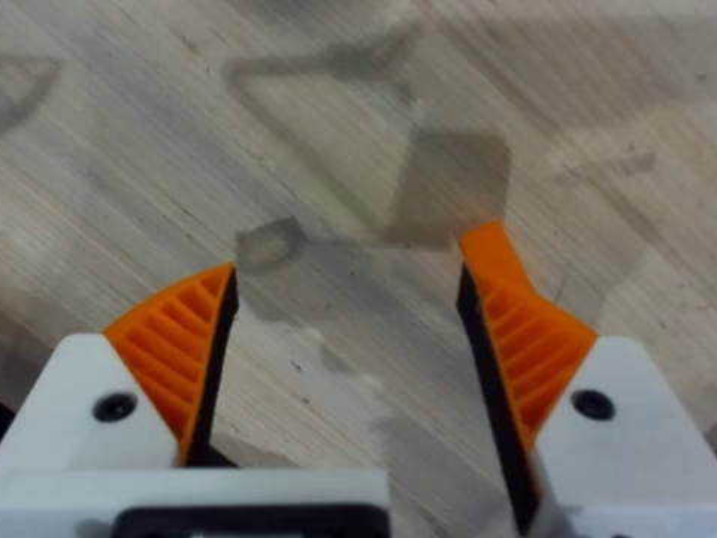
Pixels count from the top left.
> Say how far the spot at pixel (257, 472) is from the spot at pixel (402, 499). Measure in mm.
230 mm
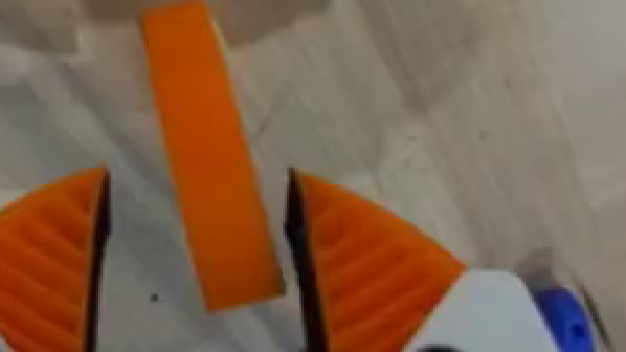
> Say how far the spot at pixel (583, 154) is from the spot at pixel (467, 286). Measure in mm.
161 mm
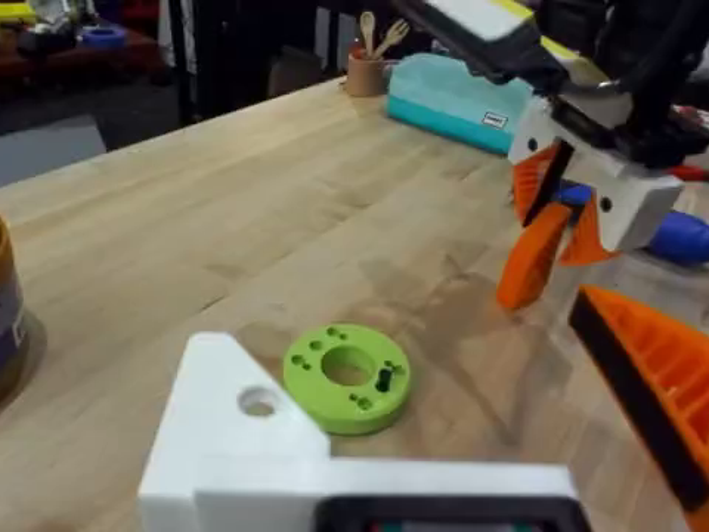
> Say how far the spot at pixel (42, 299) is from the spot at pixel (164, 114). Measure in mm.
2683 mm
